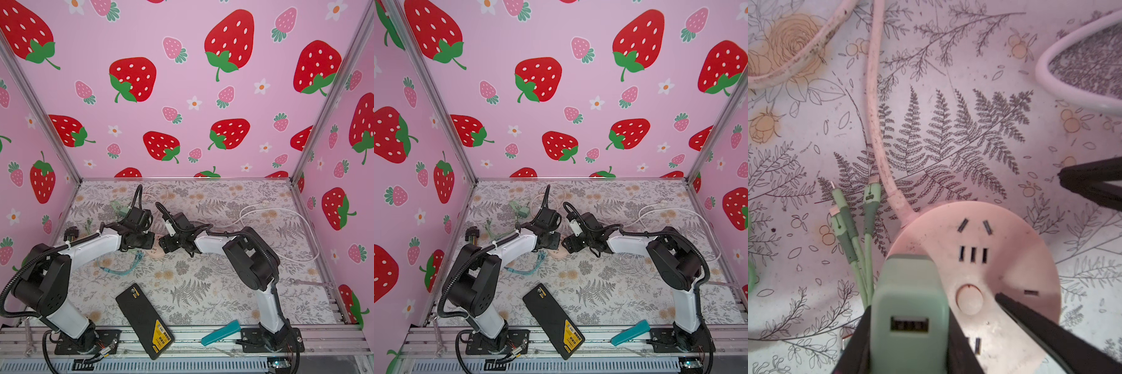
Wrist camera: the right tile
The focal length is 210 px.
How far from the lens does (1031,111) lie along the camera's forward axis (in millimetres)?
154

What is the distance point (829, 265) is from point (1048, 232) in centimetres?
15.0

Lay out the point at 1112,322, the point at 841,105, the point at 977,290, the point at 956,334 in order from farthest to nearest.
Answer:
the point at 1112,322, the point at 841,105, the point at 977,290, the point at 956,334

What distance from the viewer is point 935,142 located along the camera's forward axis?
0.470 feet

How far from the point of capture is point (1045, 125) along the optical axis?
0.155 m

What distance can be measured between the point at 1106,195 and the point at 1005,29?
0.385 ft

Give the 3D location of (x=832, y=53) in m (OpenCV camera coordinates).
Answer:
(-0.070, -0.084, 0.137)

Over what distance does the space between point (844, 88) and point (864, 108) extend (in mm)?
18

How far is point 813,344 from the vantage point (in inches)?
5.00

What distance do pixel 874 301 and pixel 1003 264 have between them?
0.072 meters

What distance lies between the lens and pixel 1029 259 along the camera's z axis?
11.4cm

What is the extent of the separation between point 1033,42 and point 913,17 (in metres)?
0.084

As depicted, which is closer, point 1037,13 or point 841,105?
point 841,105

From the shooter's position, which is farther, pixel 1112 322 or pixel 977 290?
pixel 1112 322

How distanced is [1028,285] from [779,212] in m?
0.155

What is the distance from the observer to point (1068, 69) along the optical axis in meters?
0.158

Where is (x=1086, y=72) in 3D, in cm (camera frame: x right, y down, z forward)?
(10.2, -7.3, 16.0)

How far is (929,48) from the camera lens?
14.6 centimetres

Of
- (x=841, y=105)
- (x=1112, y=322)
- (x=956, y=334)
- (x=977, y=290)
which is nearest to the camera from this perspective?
(x=956, y=334)

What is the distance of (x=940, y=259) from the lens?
0.358 ft

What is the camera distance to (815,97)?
0.438 ft

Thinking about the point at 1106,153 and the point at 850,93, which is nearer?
the point at 850,93

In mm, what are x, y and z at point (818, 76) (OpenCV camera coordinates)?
(-79, -69, 134)
